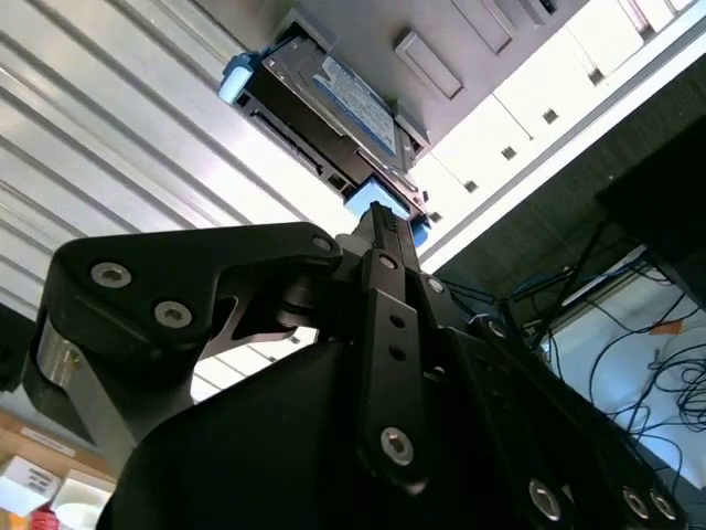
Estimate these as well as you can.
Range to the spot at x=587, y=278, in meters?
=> 1.122
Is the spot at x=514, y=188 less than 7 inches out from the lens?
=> no
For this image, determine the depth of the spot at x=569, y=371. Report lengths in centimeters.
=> 139.1
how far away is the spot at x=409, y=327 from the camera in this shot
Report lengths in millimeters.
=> 98
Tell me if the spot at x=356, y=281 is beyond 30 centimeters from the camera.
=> no
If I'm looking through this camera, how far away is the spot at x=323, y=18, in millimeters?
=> 296
